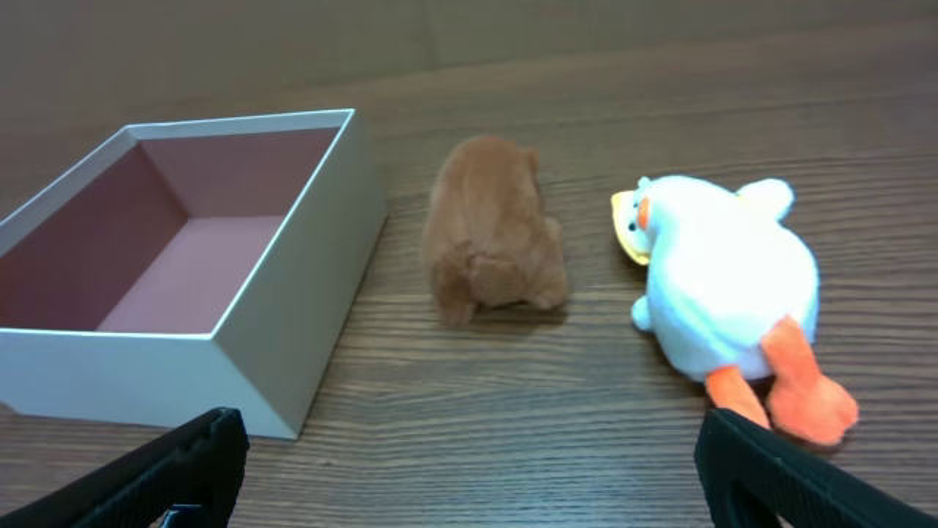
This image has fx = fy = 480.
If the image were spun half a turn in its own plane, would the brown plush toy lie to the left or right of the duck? right
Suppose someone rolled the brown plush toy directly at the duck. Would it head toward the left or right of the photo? right
